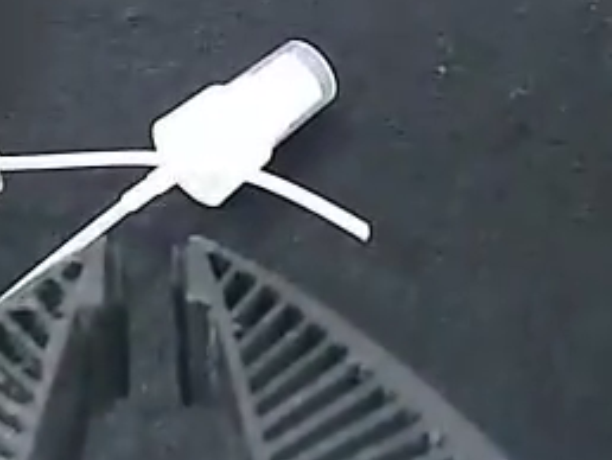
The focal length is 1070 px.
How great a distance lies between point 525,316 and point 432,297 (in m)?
0.019

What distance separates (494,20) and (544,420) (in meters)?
0.108

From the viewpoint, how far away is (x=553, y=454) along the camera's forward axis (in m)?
0.213

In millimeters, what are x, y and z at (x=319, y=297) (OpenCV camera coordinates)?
(3, 14, 234)

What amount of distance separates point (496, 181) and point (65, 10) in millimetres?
123

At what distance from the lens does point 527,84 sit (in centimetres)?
26.5

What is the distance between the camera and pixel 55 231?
9.63 inches

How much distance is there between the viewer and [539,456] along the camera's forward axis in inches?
8.37

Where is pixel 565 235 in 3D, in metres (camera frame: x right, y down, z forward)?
(0.056, 0.001, 0.241)

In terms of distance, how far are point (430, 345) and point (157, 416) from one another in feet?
0.188

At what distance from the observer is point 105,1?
28.4cm

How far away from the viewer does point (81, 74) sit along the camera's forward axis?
0.889ft

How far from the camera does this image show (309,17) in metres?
0.280

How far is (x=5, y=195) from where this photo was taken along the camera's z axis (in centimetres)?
25.2

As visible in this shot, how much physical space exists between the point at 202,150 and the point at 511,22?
91mm

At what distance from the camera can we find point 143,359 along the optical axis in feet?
0.731

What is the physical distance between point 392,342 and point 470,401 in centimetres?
1.9

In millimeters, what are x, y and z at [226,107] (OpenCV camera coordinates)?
(-18, -28, 247)
